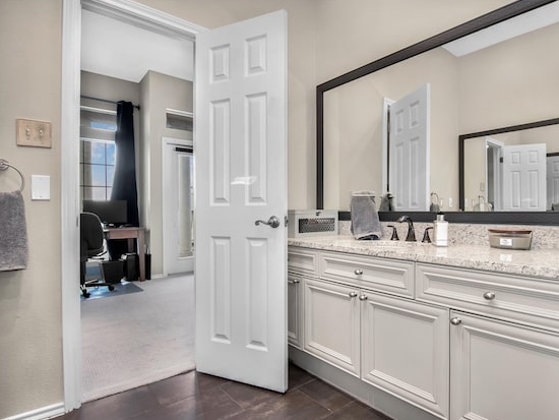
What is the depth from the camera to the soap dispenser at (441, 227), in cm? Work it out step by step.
Edge pixels: (441, 212), (440, 246)
Physical span across the line of sight ≈ 19.1 cm
Apparent span = √((441 − 440)² + (246 − 212)²) = 34 px
Focal length ≈ 320 px
Distance = focal length × physical span ÷ apparent span = 320 × 19.1 ÷ 34 = 179.8 cm
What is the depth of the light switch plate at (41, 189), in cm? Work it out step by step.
Edge pixels: (40, 174), (40, 200)
Physical span across the line of sight ≈ 13.2 cm
Apparent span = 200 − 174 = 26 px
Distance = focal length × physical span ÷ apparent span = 320 × 13.2 ÷ 26 = 162.5 cm
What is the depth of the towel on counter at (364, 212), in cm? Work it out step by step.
Edge pixels: (364, 191), (366, 239)
Physical span across the line of sight ≈ 33.3 cm
Apparent span = √((366 − 364)² + (239 − 191)²) = 48 px
Distance = focal length × physical span ÷ apparent span = 320 × 33.3 ÷ 48 = 222.0 cm
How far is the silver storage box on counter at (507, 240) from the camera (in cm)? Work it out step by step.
Edge pixels: (488, 238), (532, 239)
Physical span across the line of sight ≈ 22.0 cm
Apparent span = √((532 − 488)² + (239 − 238)²) = 44 px
Distance = focal length × physical span ÷ apparent span = 320 × 22.0 ÷ 44 = 160.0 cm
